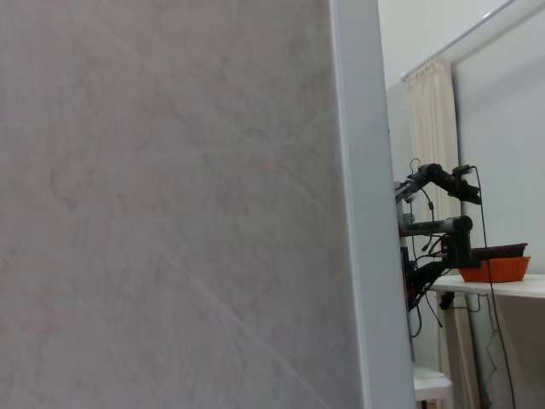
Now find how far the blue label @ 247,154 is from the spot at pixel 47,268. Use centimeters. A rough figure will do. Blue label not found.
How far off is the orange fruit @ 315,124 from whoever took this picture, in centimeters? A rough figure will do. No orange fruit visible.
Give the pixel coordinates of the grey panel. 171,205
Distance of the spot at pixel 245,388 from the lens, in centimeters? A rough figure will do. Approx. 54cm.
the depth at the spot at pixel 223,91, in centimeters? A rough figure will do. Approx. 57cm.
